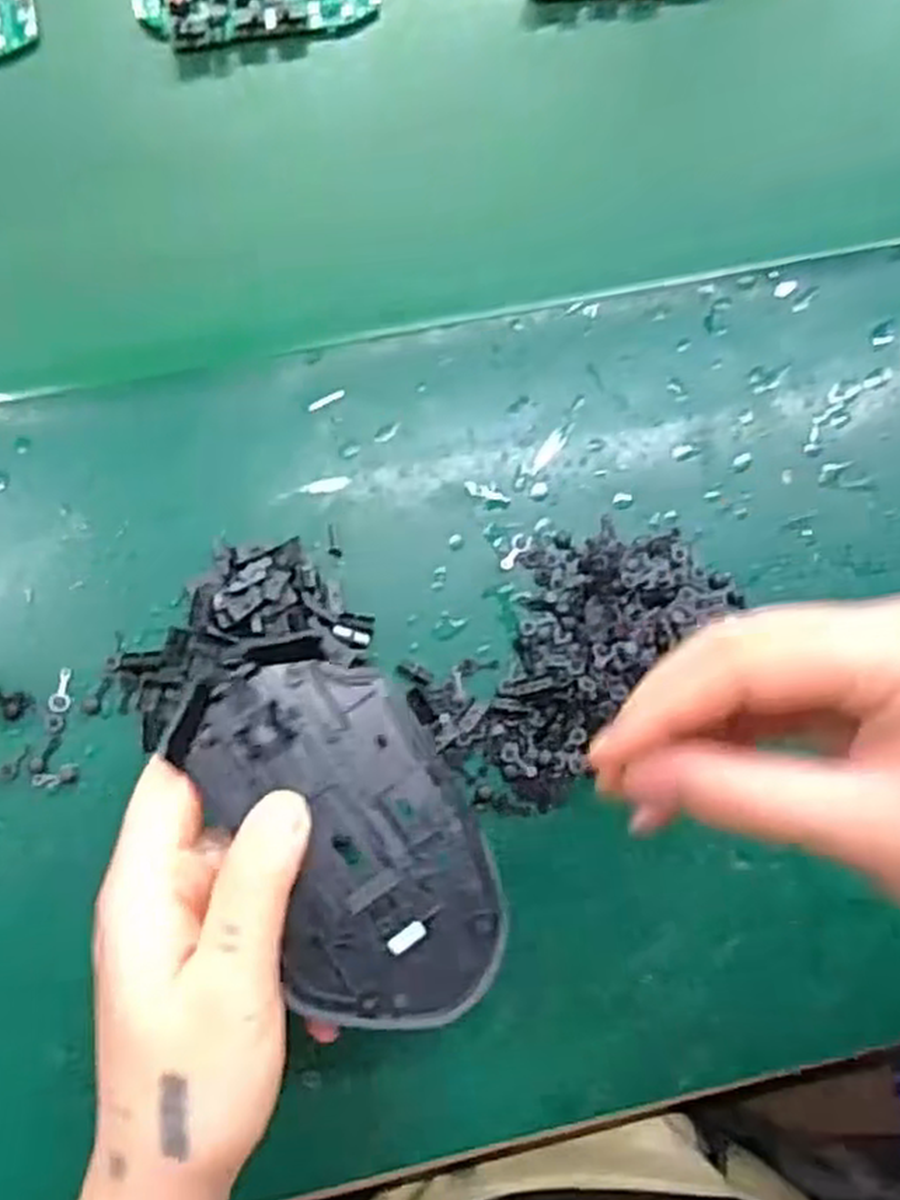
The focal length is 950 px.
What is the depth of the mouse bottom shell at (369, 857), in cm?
27.9
